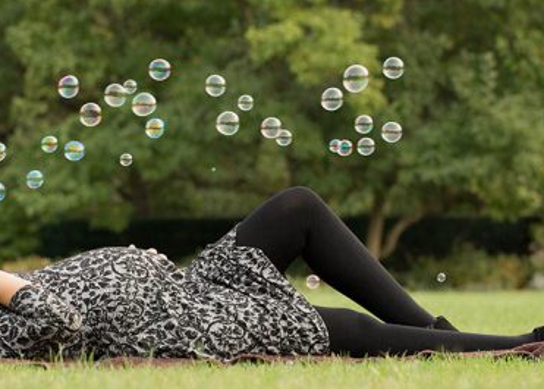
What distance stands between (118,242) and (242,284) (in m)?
17.4

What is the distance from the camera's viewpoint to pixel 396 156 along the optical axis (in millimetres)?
19101

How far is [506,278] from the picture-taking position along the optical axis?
66.8ft

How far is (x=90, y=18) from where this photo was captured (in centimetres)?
1940

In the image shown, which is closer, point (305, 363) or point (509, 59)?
point (305, 363)

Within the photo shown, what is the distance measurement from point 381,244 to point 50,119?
21.9ft

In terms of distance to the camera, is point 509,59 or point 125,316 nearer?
point 125,316

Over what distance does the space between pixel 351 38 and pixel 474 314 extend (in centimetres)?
764

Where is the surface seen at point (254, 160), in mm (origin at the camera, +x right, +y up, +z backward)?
(-311, 592, -20672)

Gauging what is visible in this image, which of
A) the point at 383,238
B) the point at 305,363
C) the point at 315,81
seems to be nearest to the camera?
the point at 305,363

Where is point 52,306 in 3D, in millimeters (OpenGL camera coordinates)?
(-859, -436, -4541)

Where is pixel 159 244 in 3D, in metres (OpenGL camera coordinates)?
(-2.13, -0.94, -22.06)

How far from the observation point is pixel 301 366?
4.56 meters

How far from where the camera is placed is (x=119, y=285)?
4.67 m

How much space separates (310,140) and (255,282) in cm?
1376

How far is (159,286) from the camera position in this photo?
4.75 metres

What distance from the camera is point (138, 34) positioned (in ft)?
65.7

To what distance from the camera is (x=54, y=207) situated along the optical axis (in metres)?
18.4

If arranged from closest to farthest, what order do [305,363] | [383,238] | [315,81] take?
1. [305,363]
2. [315,81]
3. [383,238]

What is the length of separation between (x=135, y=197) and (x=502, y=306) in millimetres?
11018

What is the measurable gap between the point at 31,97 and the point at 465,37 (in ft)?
24.7

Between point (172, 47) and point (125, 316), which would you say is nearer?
point (125, 316)

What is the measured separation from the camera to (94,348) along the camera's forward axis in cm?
476
